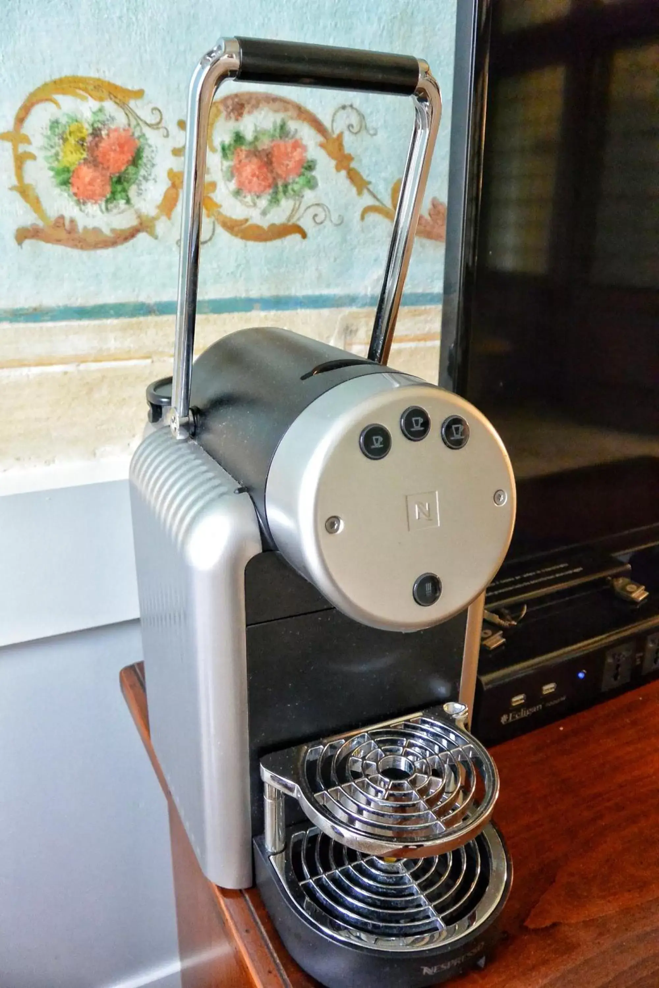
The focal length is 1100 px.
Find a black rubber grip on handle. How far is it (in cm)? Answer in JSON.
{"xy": [325, 67], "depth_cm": 61.2}
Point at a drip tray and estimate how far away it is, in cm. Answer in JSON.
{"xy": [391, 784], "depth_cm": 63.1}
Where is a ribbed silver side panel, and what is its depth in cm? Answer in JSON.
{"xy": [198, 642], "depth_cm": 61.2}
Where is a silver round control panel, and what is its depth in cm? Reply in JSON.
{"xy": [392, 500], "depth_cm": 55.8}
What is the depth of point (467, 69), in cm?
72.2
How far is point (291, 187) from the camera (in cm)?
87.0
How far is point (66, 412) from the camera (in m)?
0.845
